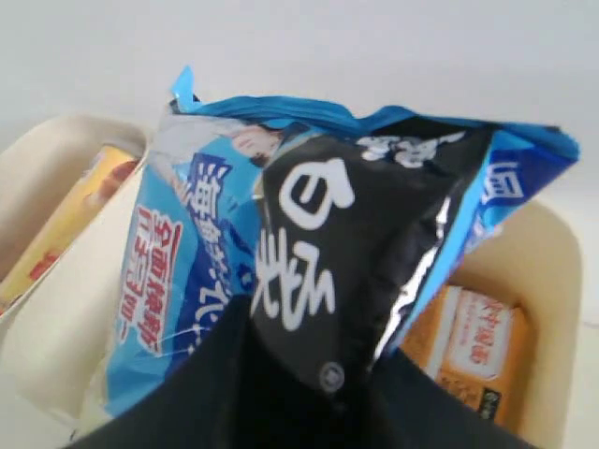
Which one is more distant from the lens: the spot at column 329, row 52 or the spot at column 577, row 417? spot at column 577, row 417
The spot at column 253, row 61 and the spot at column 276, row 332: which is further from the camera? spot at column 253, row 61
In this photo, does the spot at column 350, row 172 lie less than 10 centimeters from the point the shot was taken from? Yes.
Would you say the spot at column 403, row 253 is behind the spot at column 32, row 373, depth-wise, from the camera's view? No.
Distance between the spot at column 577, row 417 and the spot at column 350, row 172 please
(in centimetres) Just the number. 37.8
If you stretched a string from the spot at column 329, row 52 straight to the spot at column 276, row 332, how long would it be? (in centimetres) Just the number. 24.4
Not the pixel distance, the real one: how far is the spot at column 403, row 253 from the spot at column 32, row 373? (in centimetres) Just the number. 36.2
